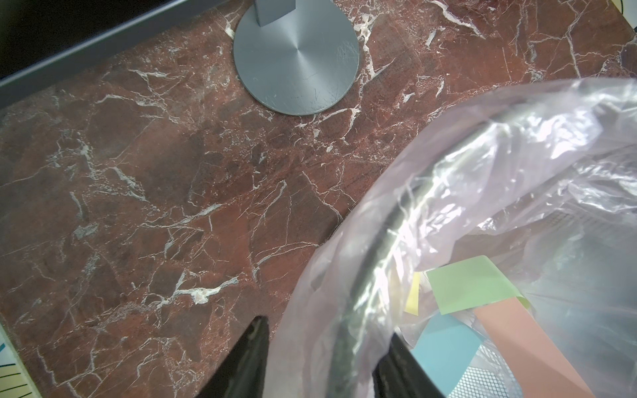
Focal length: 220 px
<question>Please report the up or down distance, in the wrist camera image, between the gripper's pointing line and the blue sticky note seen at (448, 344).</question>
<answer>Down by 15.0 centimetres.</answer>
<question>pointing at the pink sticky note seen at (547, 377): required horizontal and vertical move</question>
<answer>Right by 16.7 centimetres, down by 9.5 centimetres.</answer>
<question>fingertips to the green note seen at (469, 284) under 30 centimetres?</question>
<answer>Yes.</answer>
<question>Is the blue sticky note seen at (448, 344) leftward or rightward of the gripper?</question>
<answer>Right.</answer>
<question>Along the tool's pointing axis, how far past the tip is the blue sticky note seen at (448, 344)?</question>
<answer>8.3 centimetres.</answer>
